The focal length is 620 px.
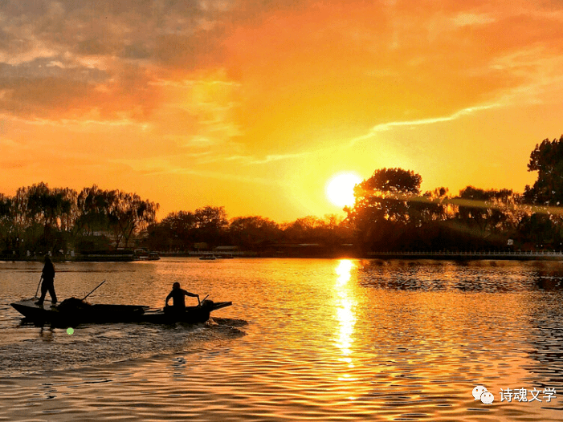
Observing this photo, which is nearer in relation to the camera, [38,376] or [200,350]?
[38,376]

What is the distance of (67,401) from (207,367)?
456 centimetres

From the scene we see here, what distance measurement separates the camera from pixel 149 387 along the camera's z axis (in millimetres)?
13985

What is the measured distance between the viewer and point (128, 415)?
11.3m

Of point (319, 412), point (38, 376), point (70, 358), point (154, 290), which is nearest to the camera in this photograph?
point (319, 412)

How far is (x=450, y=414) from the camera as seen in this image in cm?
1155

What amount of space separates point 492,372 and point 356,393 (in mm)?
4380

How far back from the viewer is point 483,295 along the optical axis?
4333cm

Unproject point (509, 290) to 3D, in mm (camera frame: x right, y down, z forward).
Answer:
(17678, 6137, 48373)

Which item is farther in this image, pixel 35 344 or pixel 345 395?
pixel 35 344

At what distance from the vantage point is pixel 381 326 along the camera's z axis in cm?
2651

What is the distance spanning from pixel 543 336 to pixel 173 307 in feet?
45.2

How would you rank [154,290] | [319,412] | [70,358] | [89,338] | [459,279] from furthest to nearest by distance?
[459,279] → [154,290] → [89,338] → [70,358] → [319,412]

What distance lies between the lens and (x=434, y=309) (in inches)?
1343

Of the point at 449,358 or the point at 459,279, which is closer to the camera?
the point at 449,358

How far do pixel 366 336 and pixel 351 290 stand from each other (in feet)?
94.0

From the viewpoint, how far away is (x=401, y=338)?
72.6ft

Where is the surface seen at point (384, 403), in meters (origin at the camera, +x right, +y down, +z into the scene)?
(2.05, 3.85, 12.45)

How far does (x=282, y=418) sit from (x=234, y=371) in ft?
15.5

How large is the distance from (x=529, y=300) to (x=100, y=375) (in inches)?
1201

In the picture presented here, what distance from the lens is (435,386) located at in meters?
14.0

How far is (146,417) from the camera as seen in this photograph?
11225mm

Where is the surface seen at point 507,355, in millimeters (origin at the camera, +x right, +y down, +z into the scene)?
(6534, 4199, 18068)
